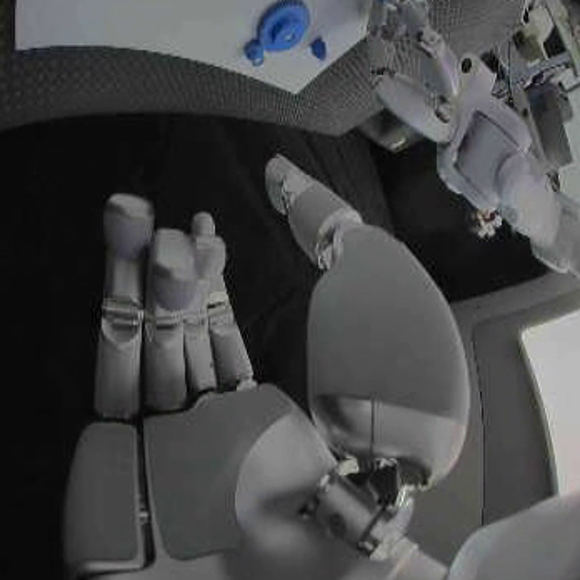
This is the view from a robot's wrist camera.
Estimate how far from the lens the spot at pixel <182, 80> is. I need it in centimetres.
19.5 centimetres
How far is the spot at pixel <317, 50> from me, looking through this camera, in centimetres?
22.9 centimetres
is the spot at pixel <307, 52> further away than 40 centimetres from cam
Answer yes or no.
no
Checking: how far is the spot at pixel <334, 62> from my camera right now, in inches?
11.7 inches
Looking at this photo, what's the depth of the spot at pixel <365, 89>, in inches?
17.5 inches
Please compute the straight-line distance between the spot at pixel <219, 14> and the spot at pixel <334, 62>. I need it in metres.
0.237 metres
